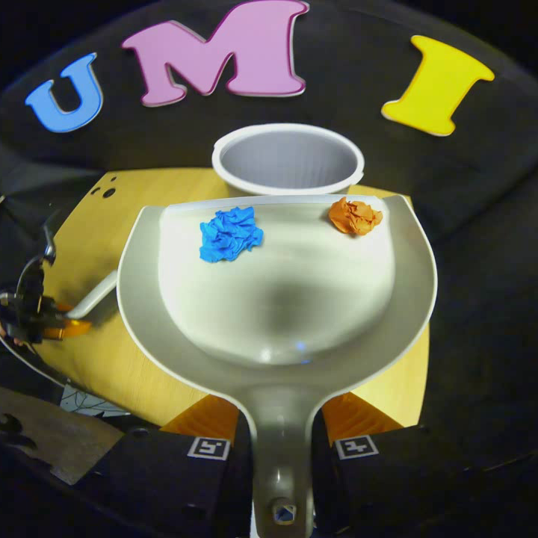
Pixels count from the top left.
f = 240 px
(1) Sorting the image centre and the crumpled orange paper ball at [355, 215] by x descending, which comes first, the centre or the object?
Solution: The object.
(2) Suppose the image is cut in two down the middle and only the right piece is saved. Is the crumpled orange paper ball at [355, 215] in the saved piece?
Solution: Yes.
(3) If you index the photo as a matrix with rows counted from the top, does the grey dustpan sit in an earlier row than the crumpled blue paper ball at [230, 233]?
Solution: No.
